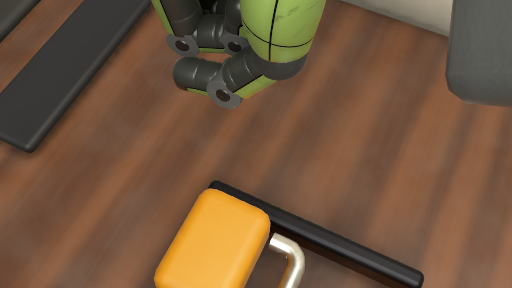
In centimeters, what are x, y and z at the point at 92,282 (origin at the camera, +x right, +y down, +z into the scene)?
(-11.7, 10.0, 34.7)

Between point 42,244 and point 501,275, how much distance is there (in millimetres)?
338

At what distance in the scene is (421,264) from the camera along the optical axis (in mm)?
353

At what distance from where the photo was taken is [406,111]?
16.43 inches

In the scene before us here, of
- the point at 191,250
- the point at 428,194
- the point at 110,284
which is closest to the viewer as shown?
the point at 191,250

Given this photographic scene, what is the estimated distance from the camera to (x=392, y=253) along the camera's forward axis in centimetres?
35.7

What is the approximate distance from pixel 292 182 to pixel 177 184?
92mm

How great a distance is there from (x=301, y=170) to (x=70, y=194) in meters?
0.184

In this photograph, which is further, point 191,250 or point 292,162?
point 292,162

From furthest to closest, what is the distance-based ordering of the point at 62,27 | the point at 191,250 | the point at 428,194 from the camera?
the point at 62,27 > the point at 428,194 > the point at 191,250

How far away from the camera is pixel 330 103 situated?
0.421 meters

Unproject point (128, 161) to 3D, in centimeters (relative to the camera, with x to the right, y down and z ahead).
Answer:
(-10.4, 1.4, 39.4)

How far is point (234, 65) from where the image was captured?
0.199m

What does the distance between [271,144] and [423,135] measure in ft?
0.421

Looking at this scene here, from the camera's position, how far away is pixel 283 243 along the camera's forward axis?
31.7cm

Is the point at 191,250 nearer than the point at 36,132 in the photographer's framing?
Yes

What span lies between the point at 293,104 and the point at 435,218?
0.486ft

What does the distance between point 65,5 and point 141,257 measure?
0.272 metres

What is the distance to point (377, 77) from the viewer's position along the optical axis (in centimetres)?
43.5

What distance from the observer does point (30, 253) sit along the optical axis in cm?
35.7

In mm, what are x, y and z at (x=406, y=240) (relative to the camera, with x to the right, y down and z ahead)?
(113, 72, 362)

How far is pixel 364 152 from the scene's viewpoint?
0.398 m

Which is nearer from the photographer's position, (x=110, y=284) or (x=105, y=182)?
(x=110, y=284)
